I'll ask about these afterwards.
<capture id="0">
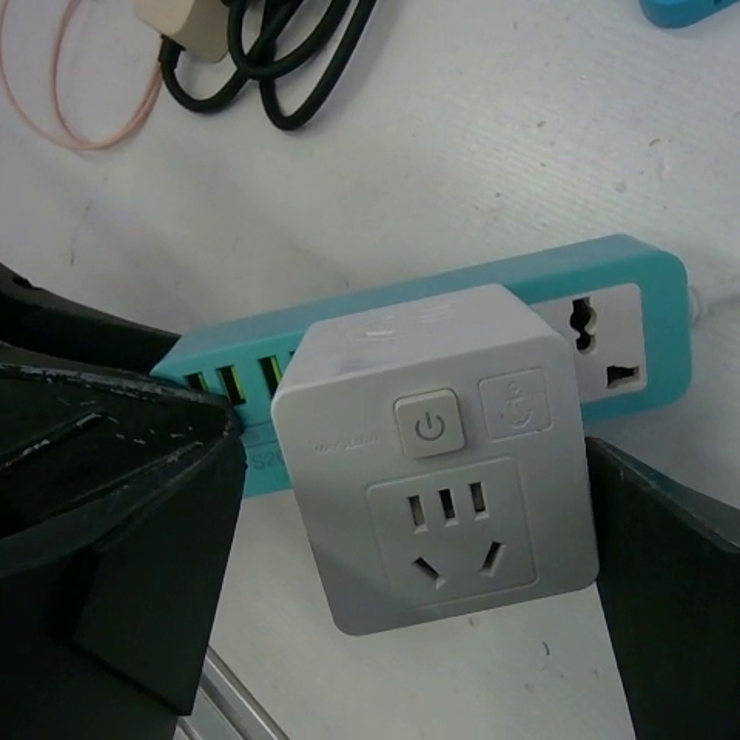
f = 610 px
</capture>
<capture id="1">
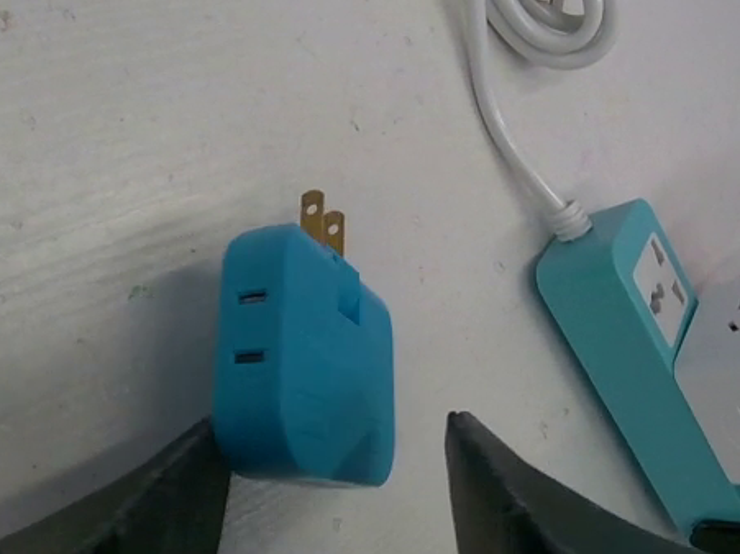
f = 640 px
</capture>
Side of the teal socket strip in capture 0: left.
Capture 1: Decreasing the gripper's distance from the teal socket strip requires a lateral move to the right.
